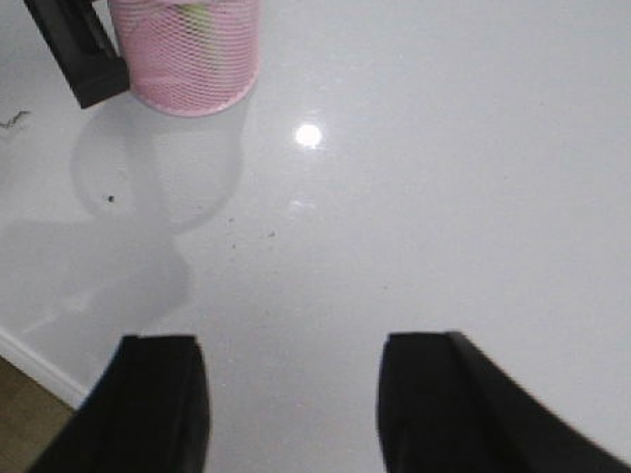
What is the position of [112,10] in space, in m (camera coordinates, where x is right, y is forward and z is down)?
(-0.099, 0.327, -0.111)

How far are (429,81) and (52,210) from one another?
0.757ft

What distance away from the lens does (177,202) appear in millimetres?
365

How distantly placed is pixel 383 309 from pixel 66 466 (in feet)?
0.915

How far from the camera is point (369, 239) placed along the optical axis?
36.9 centimetres

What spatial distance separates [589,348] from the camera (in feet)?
1.173

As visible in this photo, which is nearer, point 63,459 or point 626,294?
point 63,459

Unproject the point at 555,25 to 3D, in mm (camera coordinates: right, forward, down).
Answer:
(153, 444, -135)

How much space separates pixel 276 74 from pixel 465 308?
0.173 m

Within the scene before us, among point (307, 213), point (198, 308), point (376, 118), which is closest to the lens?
point (198, 308)

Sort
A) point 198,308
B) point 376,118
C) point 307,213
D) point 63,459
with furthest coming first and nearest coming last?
point 376,118 → point 307,213 → point 198,308 → point 63,459

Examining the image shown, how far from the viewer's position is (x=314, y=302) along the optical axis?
35.1 centimetres

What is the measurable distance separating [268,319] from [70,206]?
4.76 inches

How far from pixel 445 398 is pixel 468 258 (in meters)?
0.281

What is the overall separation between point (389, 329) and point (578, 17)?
0.251m

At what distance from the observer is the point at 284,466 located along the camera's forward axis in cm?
31.8

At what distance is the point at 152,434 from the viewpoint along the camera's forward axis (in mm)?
88

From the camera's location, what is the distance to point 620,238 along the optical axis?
0.386m

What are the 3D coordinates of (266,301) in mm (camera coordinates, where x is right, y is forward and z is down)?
(-25, 348, 33)

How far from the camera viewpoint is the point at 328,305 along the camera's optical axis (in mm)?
351

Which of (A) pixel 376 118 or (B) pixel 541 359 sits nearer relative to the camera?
(B) pixel 541 359

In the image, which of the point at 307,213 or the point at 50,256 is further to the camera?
the point at 307,213

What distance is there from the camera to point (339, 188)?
0.379 metres
